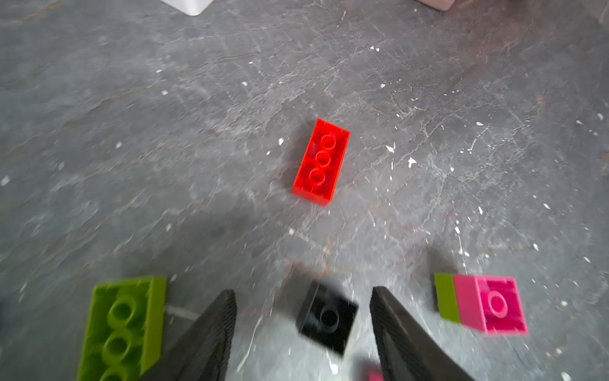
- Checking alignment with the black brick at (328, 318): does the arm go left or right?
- right
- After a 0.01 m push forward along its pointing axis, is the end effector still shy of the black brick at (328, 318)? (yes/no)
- yes
